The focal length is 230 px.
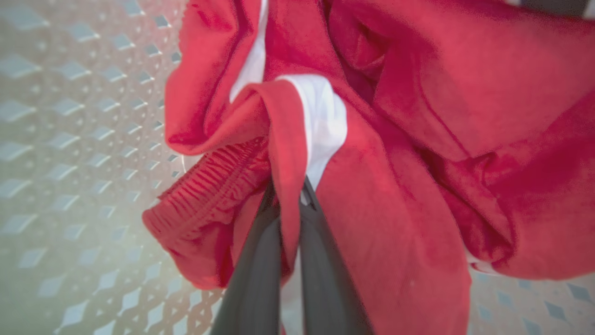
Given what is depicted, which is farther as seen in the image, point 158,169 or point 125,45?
point 158,169

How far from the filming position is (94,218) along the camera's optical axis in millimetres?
101

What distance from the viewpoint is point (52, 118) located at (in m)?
0.081

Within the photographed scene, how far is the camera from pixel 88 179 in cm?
10.0

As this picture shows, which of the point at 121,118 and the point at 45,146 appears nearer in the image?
the point at 45,146

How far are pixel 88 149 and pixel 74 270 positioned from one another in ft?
0.169

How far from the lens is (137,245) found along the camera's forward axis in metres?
0.114

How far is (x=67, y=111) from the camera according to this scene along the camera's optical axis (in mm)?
86

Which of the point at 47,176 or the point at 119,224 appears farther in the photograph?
the point at 119,224

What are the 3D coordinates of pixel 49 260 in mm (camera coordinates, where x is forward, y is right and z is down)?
(82, -97, 39)

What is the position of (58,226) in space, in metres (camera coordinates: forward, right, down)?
(0.087, -0.098, 0.027)

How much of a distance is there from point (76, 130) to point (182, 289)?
9.1 centimetres

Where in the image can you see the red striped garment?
(321, 116)

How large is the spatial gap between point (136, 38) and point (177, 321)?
135 mm

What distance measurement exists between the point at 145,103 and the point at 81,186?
0.052 m

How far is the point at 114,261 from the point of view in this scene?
10.2 centimetres

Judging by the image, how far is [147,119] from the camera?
0.129 metres

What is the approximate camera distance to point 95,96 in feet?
0.315
